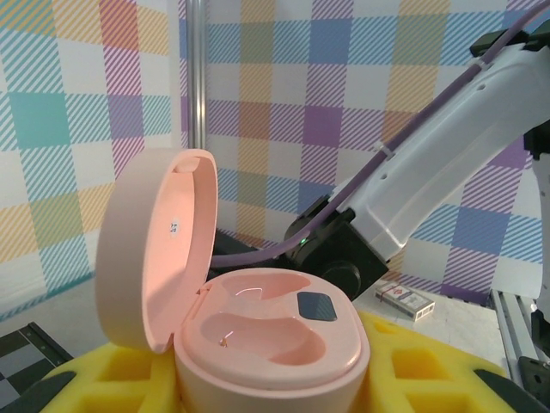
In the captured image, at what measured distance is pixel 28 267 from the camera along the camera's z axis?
579mm

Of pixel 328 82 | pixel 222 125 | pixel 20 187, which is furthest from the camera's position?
pixel 222 125

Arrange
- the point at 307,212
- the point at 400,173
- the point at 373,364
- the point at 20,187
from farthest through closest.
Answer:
1. the point at 20,187
2. the point at 307,212
3. the point at 400,173
4. the point at 373,364

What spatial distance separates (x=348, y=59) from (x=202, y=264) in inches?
28.11

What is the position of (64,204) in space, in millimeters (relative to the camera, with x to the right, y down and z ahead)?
(-381, -6, 621)

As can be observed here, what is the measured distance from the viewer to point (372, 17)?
0.667 m

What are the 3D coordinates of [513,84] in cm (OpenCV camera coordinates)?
(16.5, -8.3, 22.7)

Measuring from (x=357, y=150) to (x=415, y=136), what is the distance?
506mm

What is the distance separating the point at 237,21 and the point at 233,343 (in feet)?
2.838

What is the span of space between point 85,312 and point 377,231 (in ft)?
1.704

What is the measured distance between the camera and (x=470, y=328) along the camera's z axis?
56.5cm

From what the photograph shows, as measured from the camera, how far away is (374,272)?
0.823ft

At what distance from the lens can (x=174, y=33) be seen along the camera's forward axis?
0.789 metres

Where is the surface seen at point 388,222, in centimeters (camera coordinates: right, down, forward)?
(8.7, 1.1, 24.6)

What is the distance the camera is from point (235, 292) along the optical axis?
0.303ft

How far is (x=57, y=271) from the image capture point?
62.7cm

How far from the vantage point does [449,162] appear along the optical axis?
242 millimetres

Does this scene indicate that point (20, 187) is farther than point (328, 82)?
No

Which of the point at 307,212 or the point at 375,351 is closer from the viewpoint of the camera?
the point at 375,351

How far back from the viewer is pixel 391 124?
2.307 ft

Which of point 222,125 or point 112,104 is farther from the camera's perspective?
point 222,125

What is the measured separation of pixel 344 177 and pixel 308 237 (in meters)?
0.540

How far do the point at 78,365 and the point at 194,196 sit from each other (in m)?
0.051
